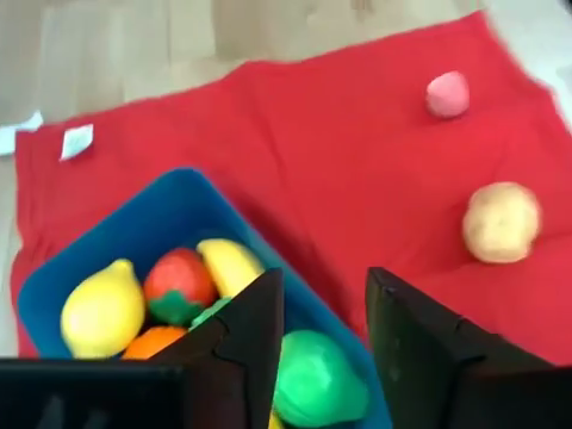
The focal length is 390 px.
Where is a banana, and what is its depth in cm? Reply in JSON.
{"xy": [234, 267], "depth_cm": 24.0}
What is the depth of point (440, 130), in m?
0.309
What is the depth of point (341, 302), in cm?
25.7
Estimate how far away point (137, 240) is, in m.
0.251
